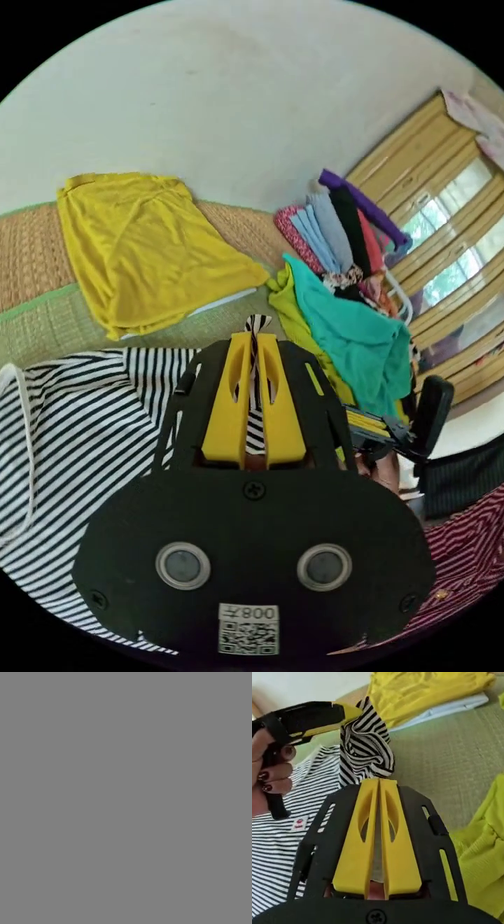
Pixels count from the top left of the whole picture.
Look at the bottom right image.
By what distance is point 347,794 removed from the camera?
0.334 ft

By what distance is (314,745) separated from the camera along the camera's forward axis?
1.670ft

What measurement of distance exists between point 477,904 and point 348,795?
0.443 feet

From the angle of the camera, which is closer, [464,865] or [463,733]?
[464,865]

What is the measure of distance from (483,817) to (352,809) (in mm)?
145

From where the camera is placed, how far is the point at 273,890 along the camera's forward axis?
270 mm

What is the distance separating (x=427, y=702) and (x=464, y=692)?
0.07 meters

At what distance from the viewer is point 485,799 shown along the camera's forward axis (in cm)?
16.9

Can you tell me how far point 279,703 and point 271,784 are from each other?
2.533 ft

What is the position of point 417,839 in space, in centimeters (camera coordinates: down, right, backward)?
(1.9, 1.9, -7.9)

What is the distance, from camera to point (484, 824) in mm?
156

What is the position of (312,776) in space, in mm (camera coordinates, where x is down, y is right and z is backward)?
(-53, -162, -406)

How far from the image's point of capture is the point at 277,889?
0.27 meters

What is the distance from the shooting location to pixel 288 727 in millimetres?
138

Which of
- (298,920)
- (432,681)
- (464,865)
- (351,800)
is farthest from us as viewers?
(432,681)

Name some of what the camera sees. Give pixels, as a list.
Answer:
- striped shirt (366, 746)

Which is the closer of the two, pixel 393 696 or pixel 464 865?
pixel 464 865

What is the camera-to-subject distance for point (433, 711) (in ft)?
0.95
